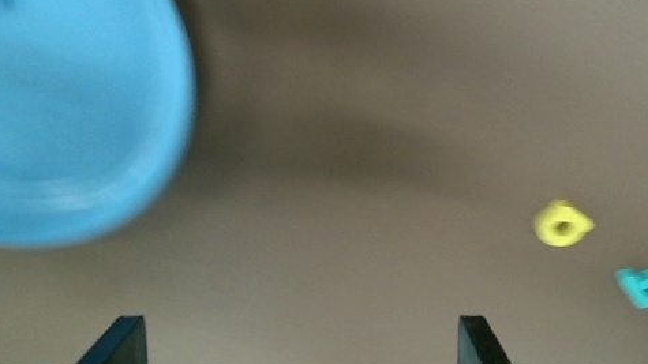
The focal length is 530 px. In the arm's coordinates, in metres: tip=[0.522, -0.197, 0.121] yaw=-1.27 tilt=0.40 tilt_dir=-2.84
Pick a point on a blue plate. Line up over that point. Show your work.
Blue plate: at (47, 87)
Going straight down, the gripper lands at: (315, 133)
Error right in the image: about -0.131 m
Error up in the image: about 0.031 m
Image right, in the arm's axes = (cos(yaw), sin(yaw)) = (cos(-1.27), sin(-1.27)) = (0.296, -0.955)
Image up, in the arm's axes = (-sin(yaw), cos(yaw)) = (0.955, 0.296)
Move = error right * image right + error up * image up = -0.131 * (0.296, -0.955) + 0.031 * (0.955, 0.296) = (-0.009, 0.134) m
Goal = tip + move = (0.522, -0.197) + (-0.009, 0.134) = (0.513, -0.063) m
Distance to move = sqrt((-0.009)^2 + 0.134^2) = 0.134 m
Lined up before the move (within 0.02 m)? 0.134 >= 0.02, so no
